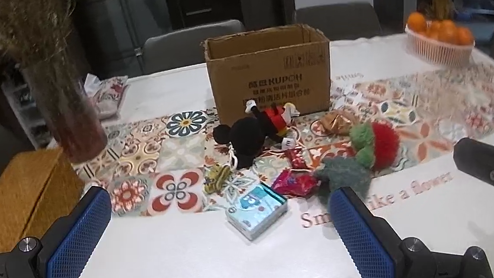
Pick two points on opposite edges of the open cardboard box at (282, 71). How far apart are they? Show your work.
Real size ≈ 23.0 cm
Opposite edges: (209, 81), (330, 65)
Size in pixels = √((330 - 209)² + (81 - 65)²) = 122 px
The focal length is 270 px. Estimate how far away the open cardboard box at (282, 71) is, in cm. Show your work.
Depth = focal length × real size / size in pixels = 270 × 23.0 / 122 = 50.9 cm
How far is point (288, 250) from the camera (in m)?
0.300
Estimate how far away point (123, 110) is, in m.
0.714
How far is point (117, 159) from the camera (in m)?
0.527
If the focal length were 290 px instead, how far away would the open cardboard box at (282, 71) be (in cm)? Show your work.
Depth = focal length × real size / size in pixels = 290 × 23.0 / 122 = 54.7 cm
